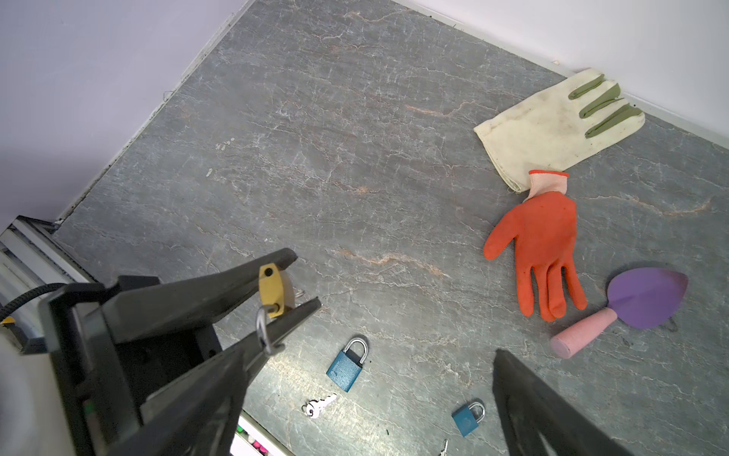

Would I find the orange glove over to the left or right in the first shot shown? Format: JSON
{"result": "right"}
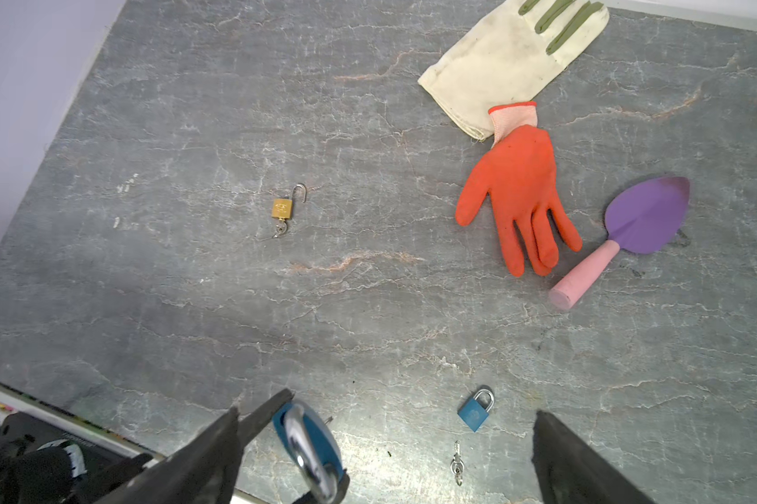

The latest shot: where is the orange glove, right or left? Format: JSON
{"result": "right"}
